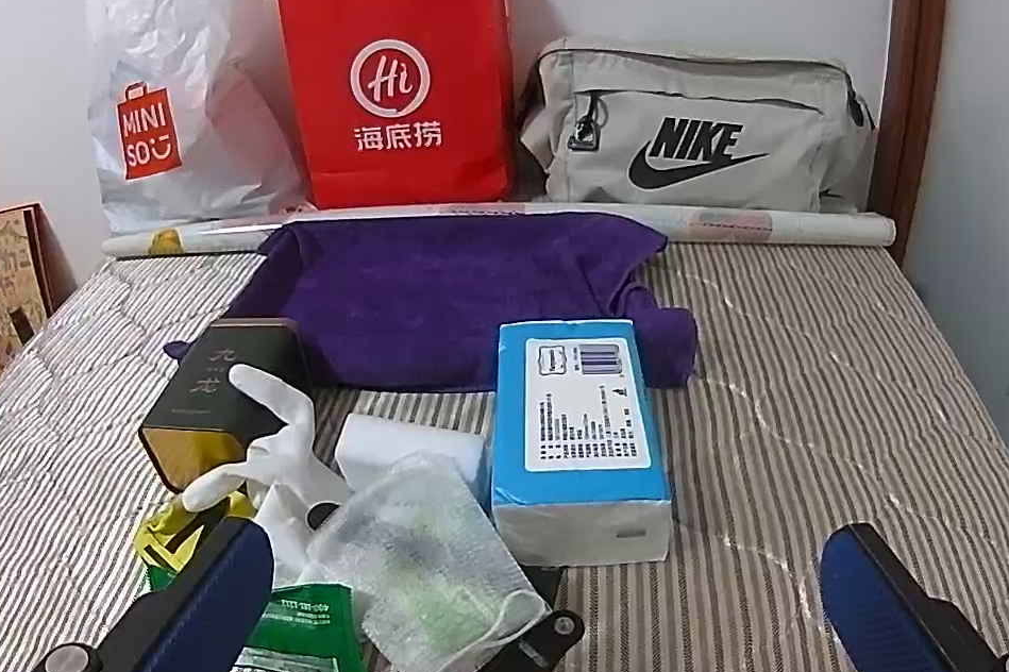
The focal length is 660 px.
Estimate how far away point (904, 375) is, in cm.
47.2
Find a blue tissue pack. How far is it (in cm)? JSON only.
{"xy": [577, 457], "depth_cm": 33.2}
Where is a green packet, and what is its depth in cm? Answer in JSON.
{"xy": [306, 635], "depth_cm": 28.4}
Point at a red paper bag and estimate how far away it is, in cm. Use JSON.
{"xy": [394, 54], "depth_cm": 61.3}
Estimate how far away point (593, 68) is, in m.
0.634
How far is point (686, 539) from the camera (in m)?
0.359
